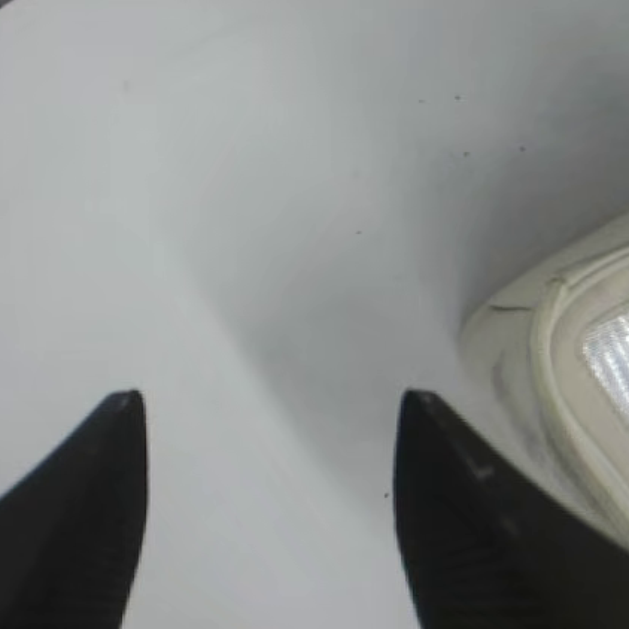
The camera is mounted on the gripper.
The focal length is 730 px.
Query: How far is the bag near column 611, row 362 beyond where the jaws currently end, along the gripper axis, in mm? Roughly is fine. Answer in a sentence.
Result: The approach depth from the fingertips to the bag near column 611, row 362 is about 111 mm.
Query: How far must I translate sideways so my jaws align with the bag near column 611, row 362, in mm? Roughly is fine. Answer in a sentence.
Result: Measured sideways from the fingers, the position of the bag near column 611, row 362 is 114 mm to the right.
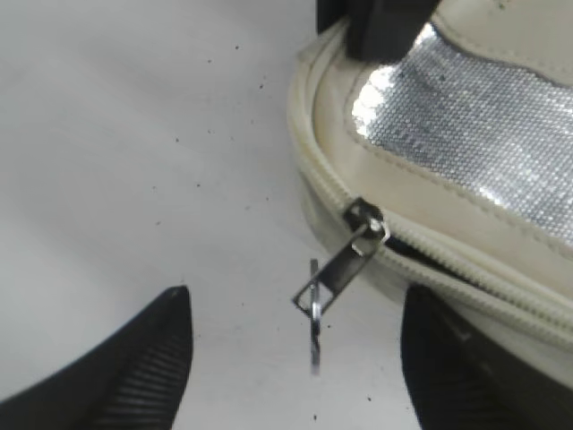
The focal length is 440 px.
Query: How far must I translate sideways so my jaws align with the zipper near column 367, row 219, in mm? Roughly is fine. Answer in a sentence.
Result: Measured sideways from the fingers, the position of the zipper near column 367, row 219 is 17 mm to the right.
